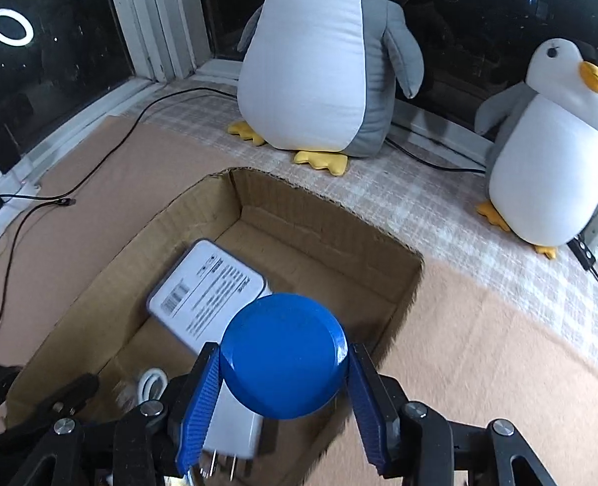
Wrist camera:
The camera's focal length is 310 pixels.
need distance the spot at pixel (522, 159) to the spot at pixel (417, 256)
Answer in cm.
approx 16 centimetres
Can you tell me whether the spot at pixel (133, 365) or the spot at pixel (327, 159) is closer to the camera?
The spot at pixel (133, 365) is closer.
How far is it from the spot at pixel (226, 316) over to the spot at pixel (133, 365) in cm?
About 9 centimetres apart.
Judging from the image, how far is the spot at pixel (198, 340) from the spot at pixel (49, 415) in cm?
Best guess: 12 centimetres.
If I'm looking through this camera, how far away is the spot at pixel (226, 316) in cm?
Depth: 19 centimetres.
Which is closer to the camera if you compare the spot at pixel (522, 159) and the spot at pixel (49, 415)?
I'd say the spot at pixel (49, 415).
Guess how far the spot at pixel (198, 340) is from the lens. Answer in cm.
That's 18 centimetres.
